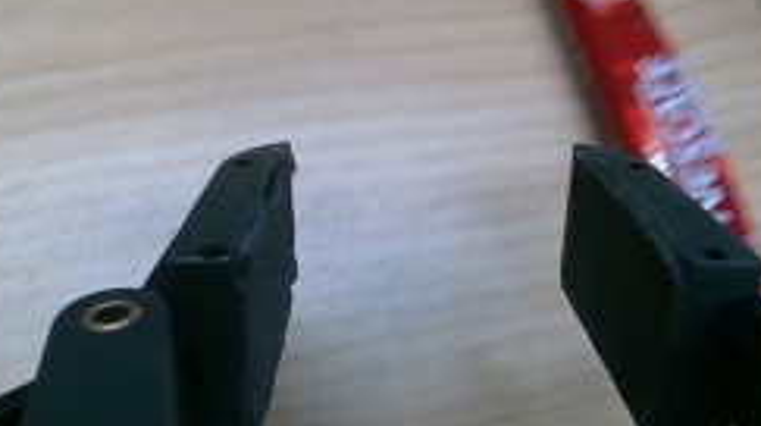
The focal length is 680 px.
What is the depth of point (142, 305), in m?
0.068
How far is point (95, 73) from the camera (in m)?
0.145
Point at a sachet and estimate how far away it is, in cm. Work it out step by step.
Position in the image: (624, 51)
Endpoints: (586, 71), (666, 35)
Size in pixels = sqrt((666 - 586)^2 + (71 - 35)^2) = 88 px
Real size ≈ 1.9 cm
Depth = focal length * real size / size in pixels = 680 * 1.9 / 88 = 14.7 cm
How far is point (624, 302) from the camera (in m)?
0.082
